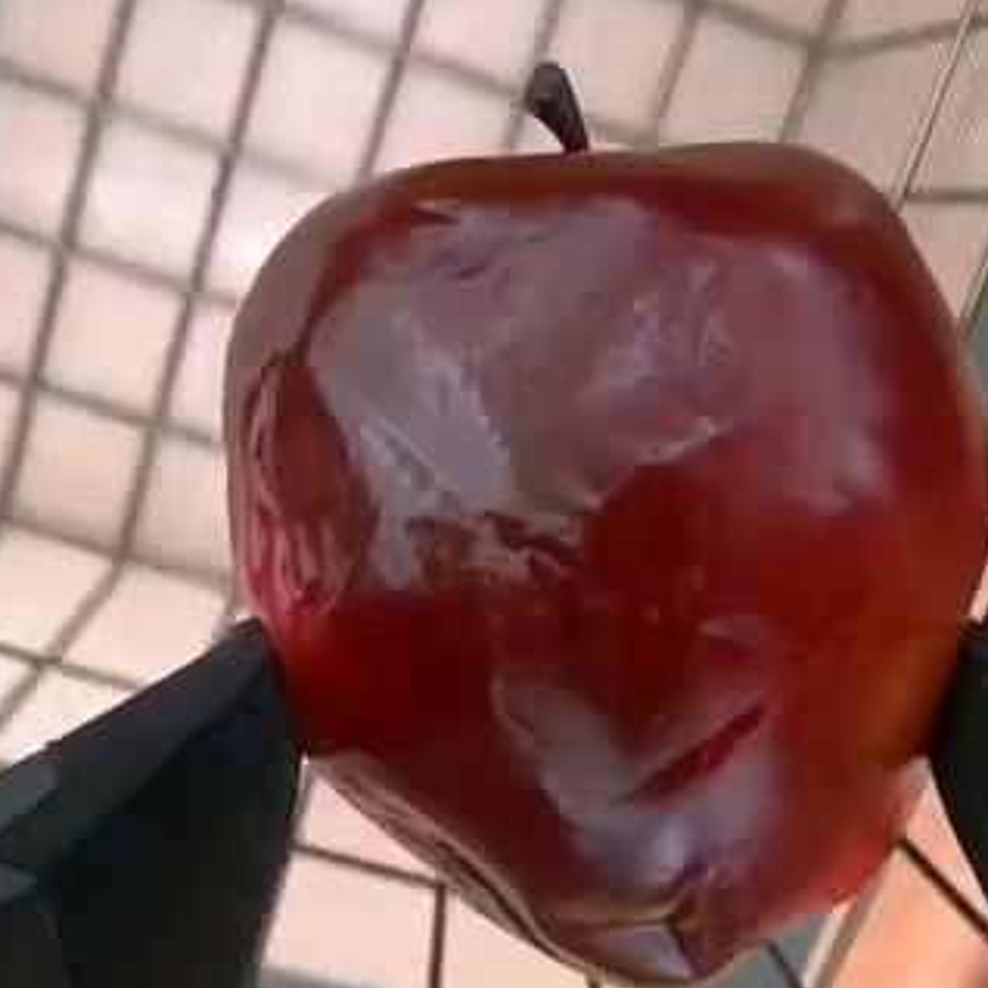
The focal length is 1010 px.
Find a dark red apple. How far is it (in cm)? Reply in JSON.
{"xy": [610, 414], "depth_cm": 8.0}
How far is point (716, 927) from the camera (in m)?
0.090
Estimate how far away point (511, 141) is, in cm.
19.6
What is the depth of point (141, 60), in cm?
19.0
